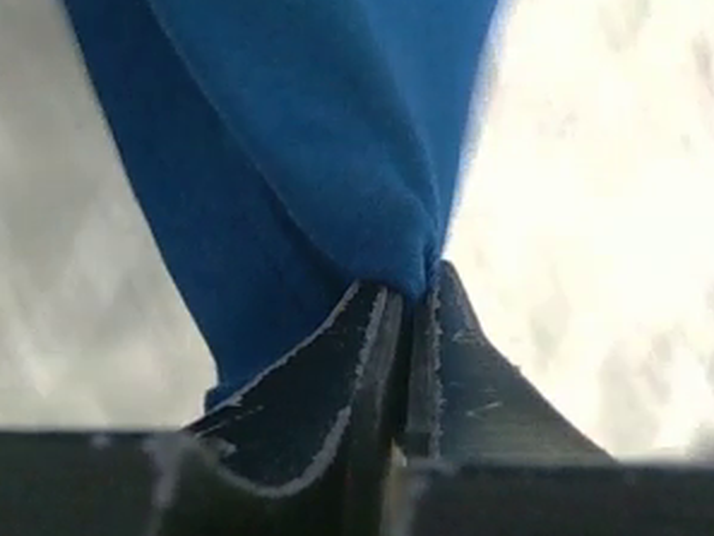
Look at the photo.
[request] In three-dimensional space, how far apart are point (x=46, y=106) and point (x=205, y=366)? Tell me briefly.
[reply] That's roughly 8.9 centimeters.
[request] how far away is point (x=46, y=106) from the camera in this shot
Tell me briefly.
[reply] Looks like 20.0 centimeters.
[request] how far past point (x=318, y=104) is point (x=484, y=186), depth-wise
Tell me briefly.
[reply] 10.6 centimeters behind.
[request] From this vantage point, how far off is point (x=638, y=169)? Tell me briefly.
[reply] Somewhere near 31.0 centimeters.
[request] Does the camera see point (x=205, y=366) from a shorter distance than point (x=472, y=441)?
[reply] No.
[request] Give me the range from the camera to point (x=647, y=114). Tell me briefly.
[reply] About 29.6 centimeters from the camera.
